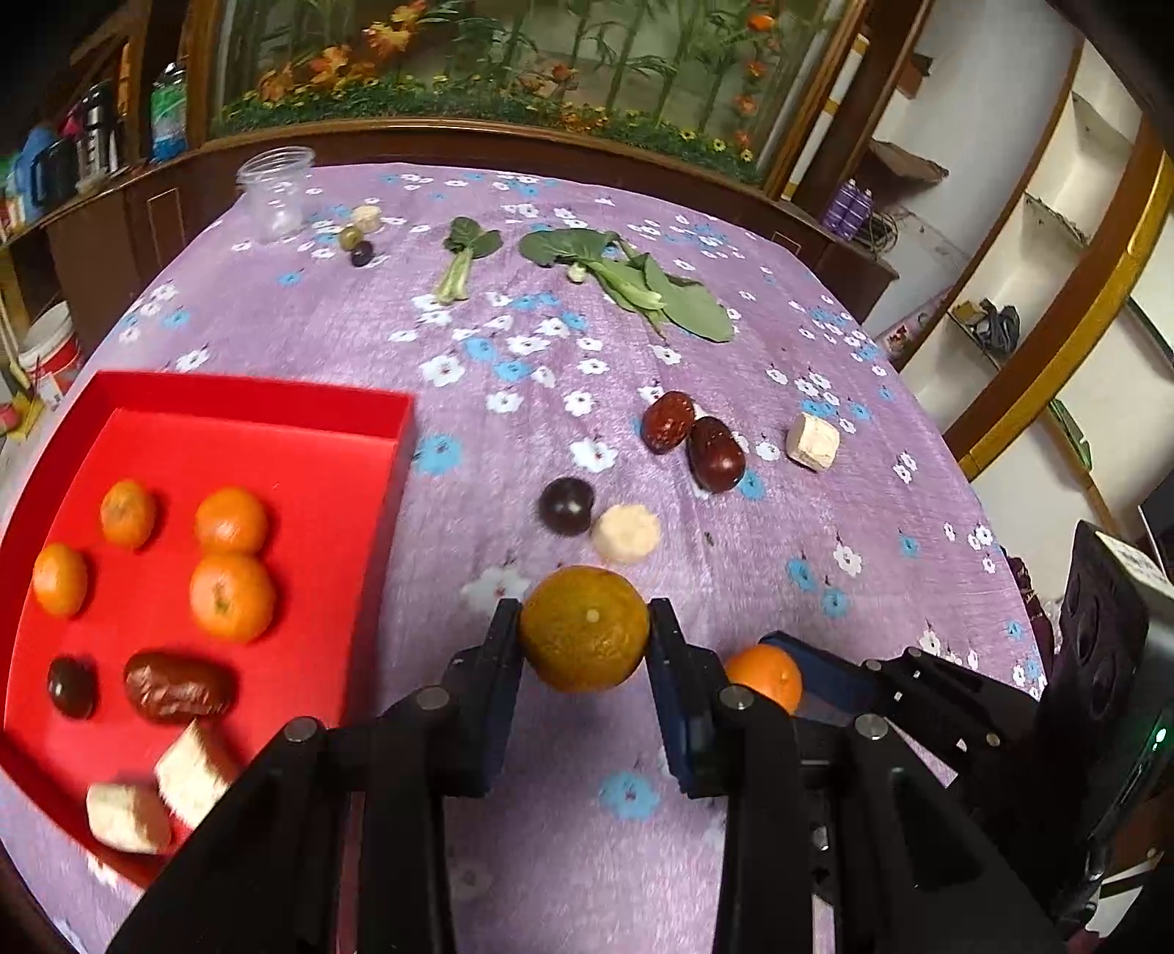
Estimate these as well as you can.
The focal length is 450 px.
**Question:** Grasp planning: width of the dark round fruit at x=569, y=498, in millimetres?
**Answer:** Somewhere near 25 mm.

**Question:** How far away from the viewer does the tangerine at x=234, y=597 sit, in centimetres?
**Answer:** Estimated at 12.3 cm.

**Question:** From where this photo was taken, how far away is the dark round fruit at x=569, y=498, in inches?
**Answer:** Approximately 8.1 in.

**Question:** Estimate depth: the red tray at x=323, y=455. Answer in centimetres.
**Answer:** Its depth is about 20.0 cm.

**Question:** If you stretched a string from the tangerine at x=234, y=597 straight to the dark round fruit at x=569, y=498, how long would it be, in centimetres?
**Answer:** The distance is about 14.8 cm.

